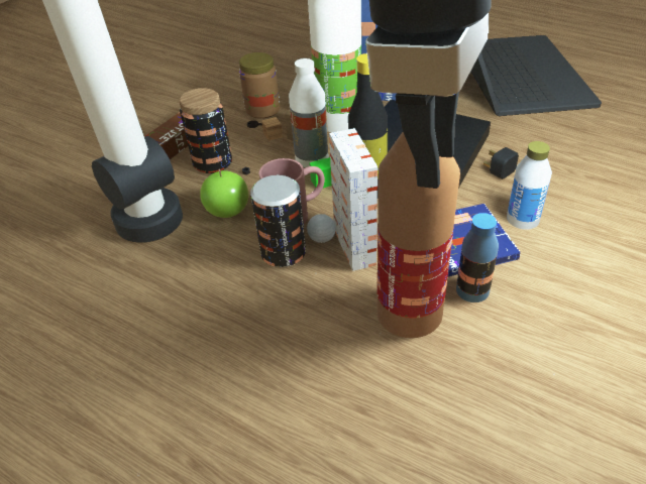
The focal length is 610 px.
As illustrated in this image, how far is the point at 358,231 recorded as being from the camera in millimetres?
822

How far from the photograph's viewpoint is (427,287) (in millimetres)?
716

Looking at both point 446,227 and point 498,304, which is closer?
point 446,227

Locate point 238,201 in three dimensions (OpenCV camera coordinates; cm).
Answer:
(-12.8, -6.2, 93.8)

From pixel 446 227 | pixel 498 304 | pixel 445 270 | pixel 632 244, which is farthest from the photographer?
pixel 632 244

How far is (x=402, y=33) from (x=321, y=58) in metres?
0.722

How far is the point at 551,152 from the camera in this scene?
105.9 centimetres

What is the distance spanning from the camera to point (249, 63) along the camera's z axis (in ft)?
3.691

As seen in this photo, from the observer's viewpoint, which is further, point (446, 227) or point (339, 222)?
point (339, 222)

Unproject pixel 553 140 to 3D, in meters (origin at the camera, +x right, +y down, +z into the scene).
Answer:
(0.420, -0.185, 1.086)

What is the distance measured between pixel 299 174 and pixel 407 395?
383 mm

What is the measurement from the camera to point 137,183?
0.877 meters

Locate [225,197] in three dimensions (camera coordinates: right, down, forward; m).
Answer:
(-0.146, -0.067, 0.927)

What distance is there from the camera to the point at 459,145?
3.402 feet

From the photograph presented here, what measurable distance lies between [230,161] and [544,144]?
0.523m

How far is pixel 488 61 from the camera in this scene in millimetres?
1295

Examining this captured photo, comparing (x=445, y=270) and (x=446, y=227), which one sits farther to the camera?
(x=445, y=270)

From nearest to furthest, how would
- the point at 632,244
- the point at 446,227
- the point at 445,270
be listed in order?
the point at 446,227 → the point at 445,270 → the point at 632,244

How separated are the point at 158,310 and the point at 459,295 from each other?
408 mm

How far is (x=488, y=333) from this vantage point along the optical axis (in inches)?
30.53

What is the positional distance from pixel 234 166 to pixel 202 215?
0.438 ft

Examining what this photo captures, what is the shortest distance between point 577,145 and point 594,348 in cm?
46.2

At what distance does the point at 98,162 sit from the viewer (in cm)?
86.6
